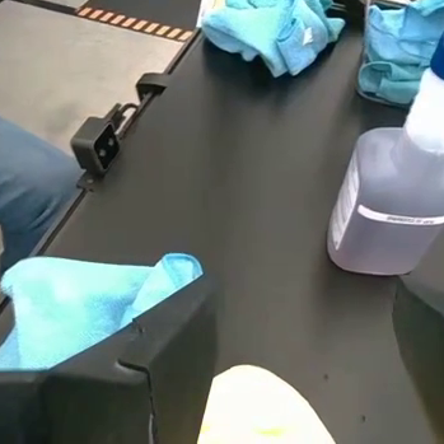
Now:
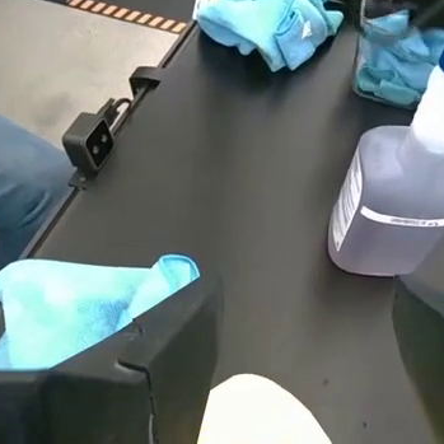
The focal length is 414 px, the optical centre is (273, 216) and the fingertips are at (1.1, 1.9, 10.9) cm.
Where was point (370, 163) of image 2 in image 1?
[367, 163]
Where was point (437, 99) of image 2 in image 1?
[428, 100]
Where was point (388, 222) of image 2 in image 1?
[384, 220]
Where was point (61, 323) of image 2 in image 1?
[69, 318]
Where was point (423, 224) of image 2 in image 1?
[418, 222]
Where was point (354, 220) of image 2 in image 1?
[351, 219]
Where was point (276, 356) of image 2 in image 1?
[277, 352]
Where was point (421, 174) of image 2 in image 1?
[415, 174]
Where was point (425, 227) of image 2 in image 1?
[421, 225]
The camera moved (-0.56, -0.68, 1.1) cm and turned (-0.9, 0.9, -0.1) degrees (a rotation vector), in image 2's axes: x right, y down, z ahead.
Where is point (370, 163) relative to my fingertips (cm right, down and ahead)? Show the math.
Same point in image 1: (367, 163)
Lens distortion: small
Corrected for the turn = (367, 163) rotated by (0.9, -0.9, 0.1) degrees = (360, 157)
Parallax in x = 360 − 370 = -10 px
Pixels from centre = 360 − 273 = 87 px
Depth = (focal length × move right − pixels from centre × move ahead) / parallax = (414 × (-0.56) − 87 × 1.1) / (-10) = (-231.84 − 95.7) / (-10) = -327.54 / (-10) = 32.8 cm
Right of the camera = (x − centre x) × depth / focal length = (370 − 273) × 32.8 / 414 = 7.7 cm
Down from the camera = (y − centre y) × depth / focal length = (163 − 216) × 32.8 / 414 = -4.2 cm
From the fingertips = (right, down, depth) − fingertips = (7.7, -4.2, 32.8) − (1.1, 1.9, 10.9) = (6.6, -6.1, 21.9) cm
Between the fingers? no
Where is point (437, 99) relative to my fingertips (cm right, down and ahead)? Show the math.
Same point in image 1: (428, 100)
Lens distortion: small
Corrected for the turn = (428, 100) rotated by (0.9, -0.9, 0.1) degrees = (422, 94)
Parallax in x = 422 − 437 = -15 px
Pixels from centre = 422 − 273 = 149 px
Depth = (focal length × move right − pixels from centre × move ahead) / parallax = (414 × (-0.56) − 149 × 1.1) / (-15) = (-231.84 − 163.9) / (-15) = -395.74 / (-15) = 26.4 cm
Right of the camera = (x − centre x) × depth / focal length = (437 − 273) × 26.4 / 414 = 10.5 cm
Down from the camera = (y − centre y) × depth / focal length = (99 − 216) × 26.4 / 414 = -7.5 cm
From the fingertips = (right, down, depth) − fingertips = (10.5, -7.5, 26.4) − (1.1, 1.9, 10.9) = (9.4, -9.4, 15.5) cm
Between the fingers? no
